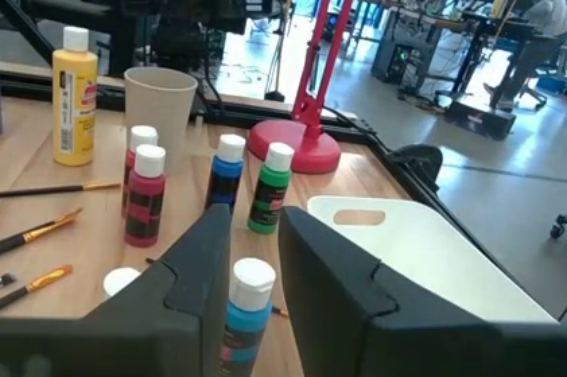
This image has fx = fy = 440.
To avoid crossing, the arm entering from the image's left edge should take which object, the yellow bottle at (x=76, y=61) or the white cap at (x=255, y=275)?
the yellow bottle
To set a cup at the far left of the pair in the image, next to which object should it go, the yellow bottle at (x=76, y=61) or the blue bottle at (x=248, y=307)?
the yellow bottle
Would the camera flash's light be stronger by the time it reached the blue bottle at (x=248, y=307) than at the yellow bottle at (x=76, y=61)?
yes
